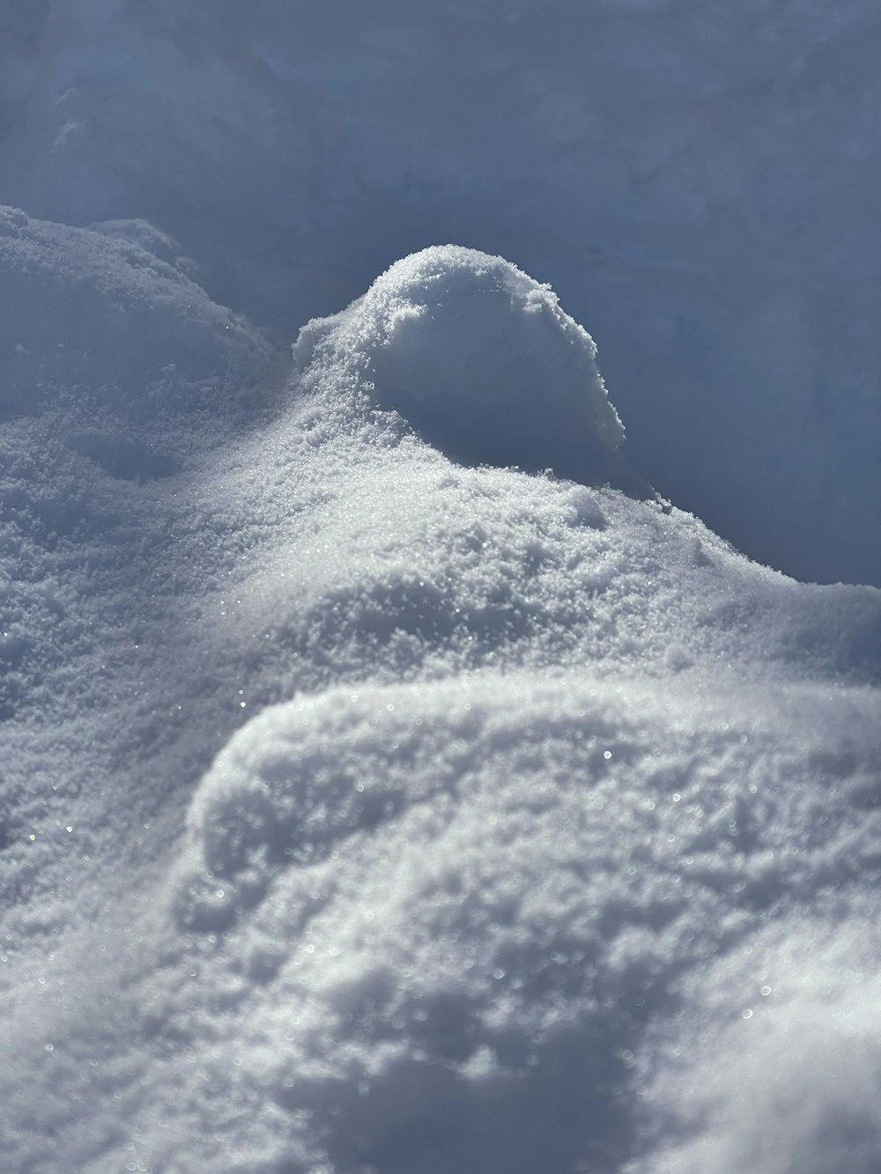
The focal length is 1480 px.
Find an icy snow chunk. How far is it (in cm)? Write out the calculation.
Pixel: (477, 363)
Edge pixels: (355, 302), (623, 438)
Size in pixels = sqrt((623 - 355)^2 + (438 - 302)^2) = 301 px
Real size: about 12.0 cm
Depth = focal length * real size / size in pixels = 1480 * 12.0 / 301 = 59.0 cm
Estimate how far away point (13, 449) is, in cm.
56.8
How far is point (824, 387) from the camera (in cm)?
67.1
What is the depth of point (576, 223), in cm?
70.7
